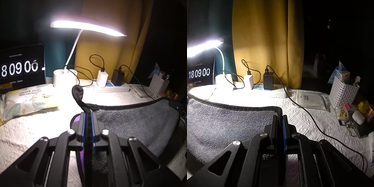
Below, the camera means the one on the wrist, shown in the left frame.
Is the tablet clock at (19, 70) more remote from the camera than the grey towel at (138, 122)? Yes
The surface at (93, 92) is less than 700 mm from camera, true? Yes
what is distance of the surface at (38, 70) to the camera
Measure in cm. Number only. 27.9
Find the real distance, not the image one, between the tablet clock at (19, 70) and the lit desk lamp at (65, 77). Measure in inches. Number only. 7.4
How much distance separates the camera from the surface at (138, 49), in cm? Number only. 34.2
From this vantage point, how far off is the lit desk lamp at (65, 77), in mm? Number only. 302
